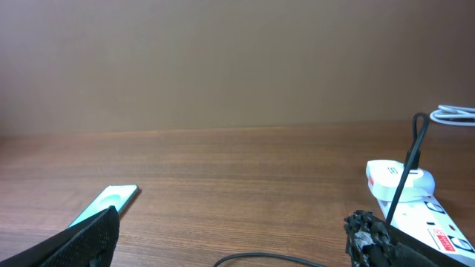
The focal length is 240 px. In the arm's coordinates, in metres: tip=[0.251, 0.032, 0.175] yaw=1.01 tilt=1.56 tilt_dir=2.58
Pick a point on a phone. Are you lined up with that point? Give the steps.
Phone: pixel (116, 196)
Spot straight below the gripper: below the image
Gap right in the image ≈ -0.234 m
Gap up in the image ≈ 0.259 m
Image right, in the arm's axes = (cos(yaw), sin(yaw)) = (cos(1.01), sin(1.01)) = (0.532, 0.847)
Image up, in the arm's axes = (-sin(yaw), cos(yaw)) = (-0.847, 0.532)
Move = gap right × image right + gap up × image up = -0.234 × (0.532, 0.847) + 0.259 × (-0.847, 0.532) = (-0.344, -0.060) m
Goal = tip + move = (0.251, 0.032) + (-0.344, -0.060) = (-0.093, -0.028) m
Distance to move = √((-0.344)² + (-0.060)²) = 0.349 m
Lined up (within 0.02 m)? 0.349 ≥ 0.02, so no
